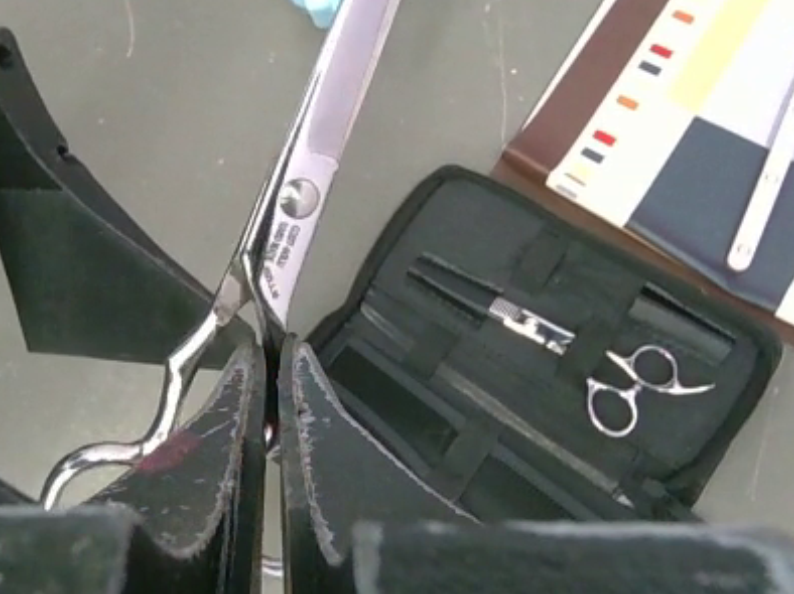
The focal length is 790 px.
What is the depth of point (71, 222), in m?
0.224
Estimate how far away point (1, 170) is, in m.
0.221
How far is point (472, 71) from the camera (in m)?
0.529
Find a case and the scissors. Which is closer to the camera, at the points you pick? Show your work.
Case: pixel (478, 405), depth ≈ 45.0 cm
Scissors: pixel (267, 262), depth ≈ 14.9 cm
Depths: 14.9 < 45.0
Closer: scissors
